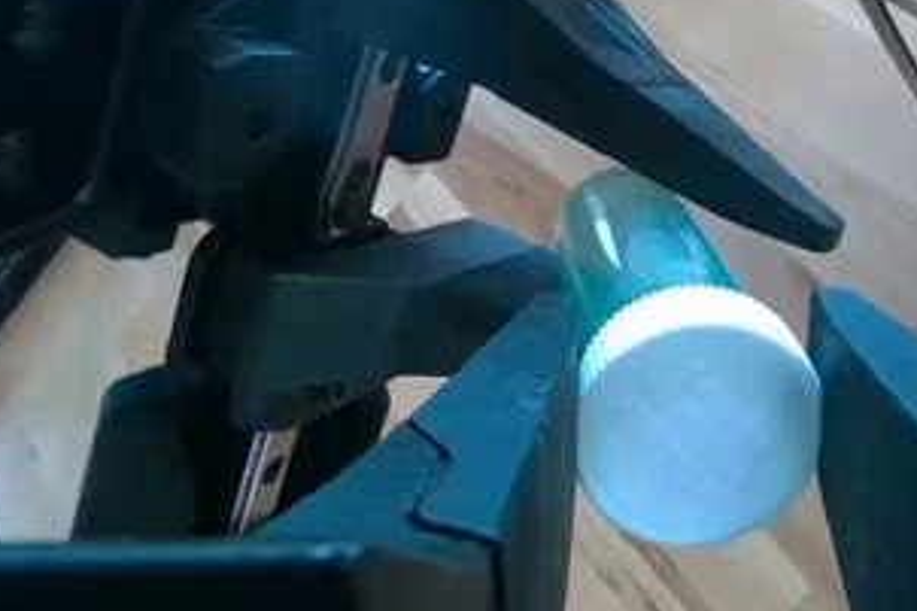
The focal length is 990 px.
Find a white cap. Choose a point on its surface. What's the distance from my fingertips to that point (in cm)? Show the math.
Where the fingertips would meet: pixel (698, 333), depth ~ 10.9 cm
White cap: pixel (699, 381), depth ~ 9.4 cm
Forward = object depth - fingertip depth = 9.4 - 10.9 = -1.5 cm
Right of the fingertips ~ -0.1 cm
Down from the fingertips ~ 0.2 cm
Straight-line distance = sqrt(forward**2 + right**2 + down**2) = sqrt((-1.5)**2 + (-0.1)**2 + 0.2**2) = 1.5 cm
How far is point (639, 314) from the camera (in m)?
0.10
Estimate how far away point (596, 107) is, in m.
0.16
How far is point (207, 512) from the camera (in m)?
0.18
